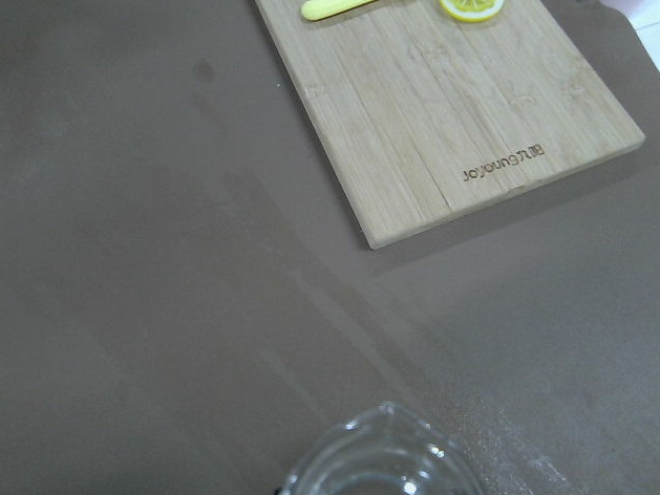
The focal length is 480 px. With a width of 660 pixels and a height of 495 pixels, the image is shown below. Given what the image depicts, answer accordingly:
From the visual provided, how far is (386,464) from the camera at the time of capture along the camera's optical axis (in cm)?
31.6

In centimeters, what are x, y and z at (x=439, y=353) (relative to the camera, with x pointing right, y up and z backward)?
(7.6, -7.5, -33.9)

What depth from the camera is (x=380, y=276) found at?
0.361 meters

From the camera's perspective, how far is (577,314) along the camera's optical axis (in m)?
0.350

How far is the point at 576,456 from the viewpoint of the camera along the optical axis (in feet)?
1.031

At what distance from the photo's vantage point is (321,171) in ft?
1.298

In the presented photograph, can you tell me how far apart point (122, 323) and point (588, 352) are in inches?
13.00

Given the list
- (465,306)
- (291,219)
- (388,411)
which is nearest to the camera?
(388,411)

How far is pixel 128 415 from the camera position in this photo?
32.3 cm

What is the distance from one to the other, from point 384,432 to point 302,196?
0.607ft

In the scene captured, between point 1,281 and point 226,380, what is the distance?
0.186 m

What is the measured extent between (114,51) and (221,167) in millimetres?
163

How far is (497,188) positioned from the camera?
36.8cm

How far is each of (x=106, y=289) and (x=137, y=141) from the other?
0.130 meters

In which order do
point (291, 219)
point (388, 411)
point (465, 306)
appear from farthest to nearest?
point (291, 219)
point (465, 306)
point (388, 411)

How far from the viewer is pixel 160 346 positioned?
0.341 meters

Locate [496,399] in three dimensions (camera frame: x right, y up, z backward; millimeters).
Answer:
(113, -103, -328)

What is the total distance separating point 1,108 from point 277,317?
30.7 centimetres

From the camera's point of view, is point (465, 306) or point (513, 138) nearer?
point (465, 306)

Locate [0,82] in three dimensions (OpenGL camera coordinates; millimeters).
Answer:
(-292, 147, -429)

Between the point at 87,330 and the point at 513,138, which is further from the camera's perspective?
the point at 513,138

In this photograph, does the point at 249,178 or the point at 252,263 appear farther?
the point at 249,178

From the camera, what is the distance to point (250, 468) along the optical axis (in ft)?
1.021
